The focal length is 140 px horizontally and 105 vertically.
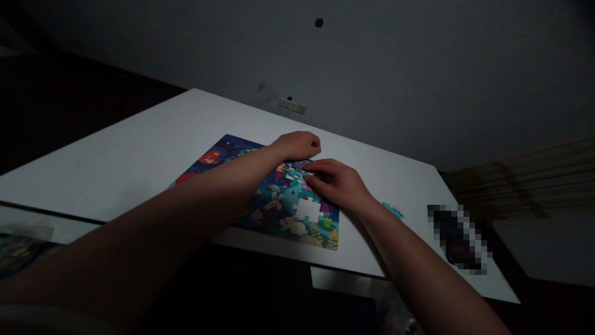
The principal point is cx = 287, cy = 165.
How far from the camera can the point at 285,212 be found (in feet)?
0.86

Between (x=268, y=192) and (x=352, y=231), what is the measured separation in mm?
189

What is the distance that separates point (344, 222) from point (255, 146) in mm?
291

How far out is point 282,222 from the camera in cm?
24.8

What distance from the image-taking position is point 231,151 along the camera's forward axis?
31.4cm

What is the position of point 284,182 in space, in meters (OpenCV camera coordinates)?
(-0.007, 0.048, 0.300)

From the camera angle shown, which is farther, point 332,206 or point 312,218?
point 332,206

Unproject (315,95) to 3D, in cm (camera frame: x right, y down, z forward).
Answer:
(21.9, -74.5, 116.3)

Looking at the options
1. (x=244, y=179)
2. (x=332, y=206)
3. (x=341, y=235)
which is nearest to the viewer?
(x=244, y=179)

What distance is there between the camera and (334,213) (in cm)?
28.7

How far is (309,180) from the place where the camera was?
11.91 inches

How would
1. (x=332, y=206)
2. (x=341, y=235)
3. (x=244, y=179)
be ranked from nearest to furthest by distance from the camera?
(x=244, y=179), (x=341, y=235), (x=332, y=206)

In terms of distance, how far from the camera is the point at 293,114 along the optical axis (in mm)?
1295

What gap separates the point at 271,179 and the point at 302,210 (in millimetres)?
99

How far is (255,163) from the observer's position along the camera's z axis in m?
0.24

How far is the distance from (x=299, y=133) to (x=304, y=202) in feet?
0.64

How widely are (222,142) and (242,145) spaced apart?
0.148 ft

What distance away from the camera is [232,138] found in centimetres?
34.0

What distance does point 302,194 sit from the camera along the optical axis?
295 mm

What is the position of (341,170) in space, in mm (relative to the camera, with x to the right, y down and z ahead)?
(95, 13, 258)

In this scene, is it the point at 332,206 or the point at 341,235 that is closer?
the point at 341,235

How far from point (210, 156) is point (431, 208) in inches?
24.54
